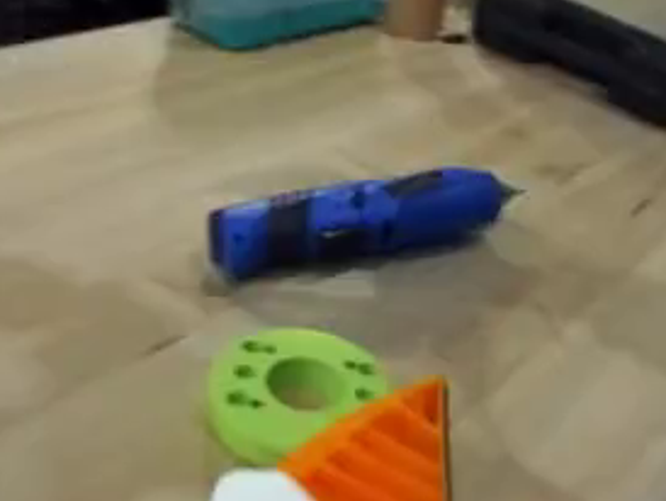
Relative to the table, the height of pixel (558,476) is 0.0 inches.
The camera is 12.2 inches above the table.
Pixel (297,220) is 1.4 inches above the table.
